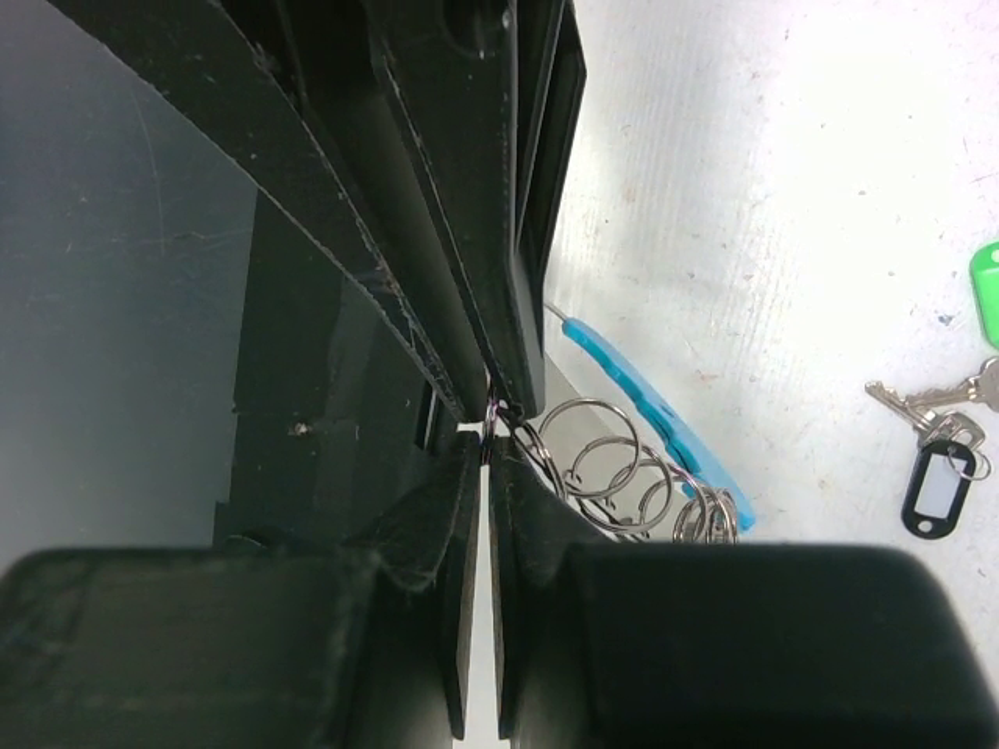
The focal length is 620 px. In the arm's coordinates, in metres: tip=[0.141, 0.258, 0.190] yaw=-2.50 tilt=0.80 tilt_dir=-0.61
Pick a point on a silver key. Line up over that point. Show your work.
Silver key: pixel (979, 389)
Where the gripper would land: (597, 369)
Error right in the image ≈ 0.174 m
Error up in the image ≈ -0.001 m
Image right, in the arm's axes = (cos(yaw), sin(yaw)) = (cos(-2.50), sin(-2.50)) = (-0.801, -0.598)
Image up, in the arm's axes = (-sin(yaw), cos(yaw)) = (0.598, -0.801)
Move = error right × image right + error up × image up = 0.174 × (-0.801, -0.598) + (-0.001) × (0.598, -0.801) = (-0.140, -0.103) m
Target = tip + move = (0.141, 0.258) + (-0.140, -0.103) = (0.001, 0.155) m
Length of the move = √((-0.140)² + (-0.103)²) = 0.174 m
Lined up before the move (within 0.02 m)? 0.174 ≥ 0.02, so no
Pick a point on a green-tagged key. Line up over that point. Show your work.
Green-tagged key: pixel (987, 258)
Where the gripper would land: (597, 369)
Error right in the image ≈ 0.172 m
Error up in the image ≈ 0.057 m
Image right, in the arm's axes = (cos(yaw), sin(yaw)) = (cos(-2.50), sin(-2.50)) = (-0.801, -0.598)
Image up, in the arm's axes = (-sin(yaw), cos(yaw)) = (0.598, -0.801)
Move = error right × image right + error up × image up = 0.172 × (-0.801, -0.598) + 0.057 × (0.598, -0.801) = (-0.104, -0.149) m
Target = tip + move = (0.141, 0.258) + (-0.104, -0.149) = (0.037, 0.109) m
Length of the move = √((-0.104)² + (-0.149)²) = 0.182 m
Lined up before the move (within 0.02 m)? 0.182 ≥ 0.02, so no
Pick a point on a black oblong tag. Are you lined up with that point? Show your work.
Black oblong tag: pixel (938, 487)
Where the gripper would land: (597, 369)
Error right in the image ≈ 0.161 m
Error up in the image ≈ -0.048 m
Image right, in the arm's axes = (cos(yaw), sin(yaw)) = (cos(-2.50), sin(-2.50)) = (-0.801, -0.598)
Image up, in the arm's axes = (-sin(yaw), cos(yaw)) = (0.598, -0.801)
Move = error right × image right + error up × image up = 0.161 × (-0.801, -0.598) + (-0.048) × (0.598, -0.801) = (-0.158, -0.058) m
Target = tip + move = (0.141, 0.258) + (-0.158, -0.058) = (-0.017, 0.200) m
Length of the move = √((-0.158)² + (-0.058)²) = 0.168 m
Lined up (within 0.02 m)? 0.168 ≥ 0.02, so no
